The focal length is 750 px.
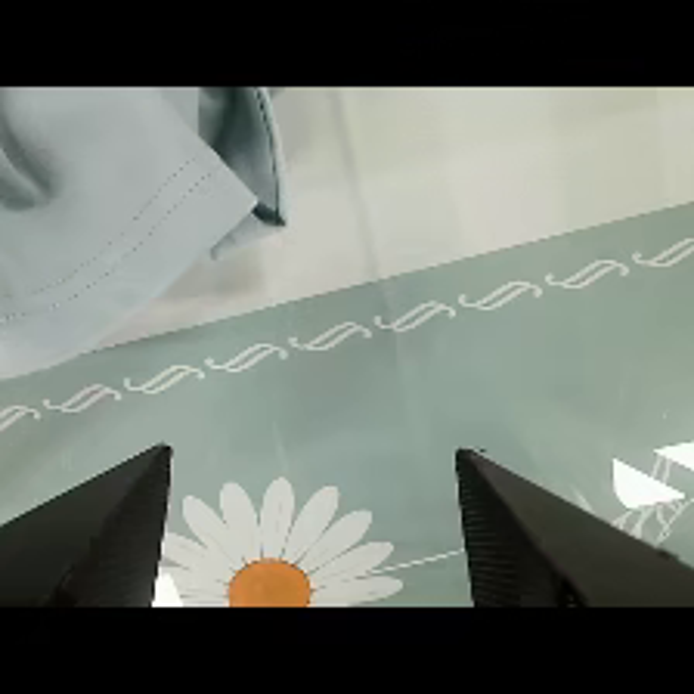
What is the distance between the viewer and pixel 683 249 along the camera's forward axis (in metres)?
0.292

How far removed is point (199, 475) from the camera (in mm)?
318

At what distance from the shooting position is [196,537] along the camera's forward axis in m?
0.328

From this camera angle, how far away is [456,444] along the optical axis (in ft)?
1.040

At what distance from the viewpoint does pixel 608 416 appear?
0.315 m

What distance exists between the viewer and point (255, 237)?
0.284m

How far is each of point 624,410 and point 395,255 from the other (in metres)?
0.120

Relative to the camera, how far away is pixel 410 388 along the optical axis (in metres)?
0.308

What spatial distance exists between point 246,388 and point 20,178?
0.116m

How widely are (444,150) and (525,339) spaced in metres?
0.083

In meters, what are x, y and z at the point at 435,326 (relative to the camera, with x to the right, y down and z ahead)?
(0.045, -0.013, 0.299)

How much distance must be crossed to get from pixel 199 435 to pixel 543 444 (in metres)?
0.146

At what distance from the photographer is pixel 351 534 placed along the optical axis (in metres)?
0.331

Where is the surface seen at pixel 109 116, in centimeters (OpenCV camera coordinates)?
(-7.6, -8.7, 26.7)

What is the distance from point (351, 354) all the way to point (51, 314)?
0.119 m

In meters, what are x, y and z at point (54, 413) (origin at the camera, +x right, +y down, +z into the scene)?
(-0.110, 0.022, 0.305)

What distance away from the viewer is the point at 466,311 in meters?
0.297

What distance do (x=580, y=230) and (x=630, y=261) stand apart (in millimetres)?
25
